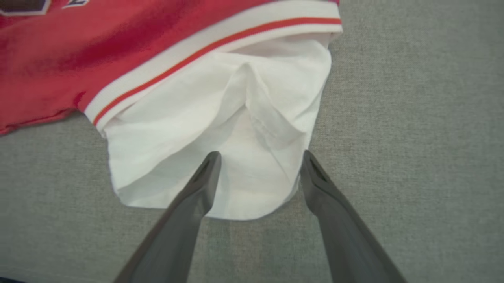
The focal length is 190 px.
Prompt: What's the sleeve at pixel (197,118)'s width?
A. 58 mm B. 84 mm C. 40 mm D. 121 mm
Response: D

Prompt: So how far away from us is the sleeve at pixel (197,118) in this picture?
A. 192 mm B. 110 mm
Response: B

